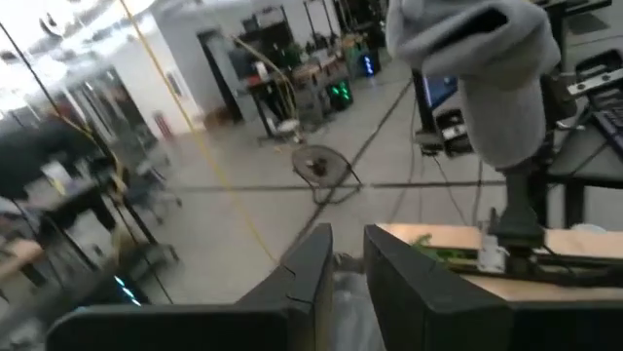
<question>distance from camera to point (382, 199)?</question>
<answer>2.8 m</answer>
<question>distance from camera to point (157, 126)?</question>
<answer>5.1 m</answer>
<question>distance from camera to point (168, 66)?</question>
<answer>5.1 m</answer>
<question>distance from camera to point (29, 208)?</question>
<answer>2.2 m</answer>
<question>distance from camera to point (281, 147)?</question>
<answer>4.8 m</answer>
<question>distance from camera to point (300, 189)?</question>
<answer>3.4 m</answer>
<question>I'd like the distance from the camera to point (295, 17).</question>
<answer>5.5 m</answer>
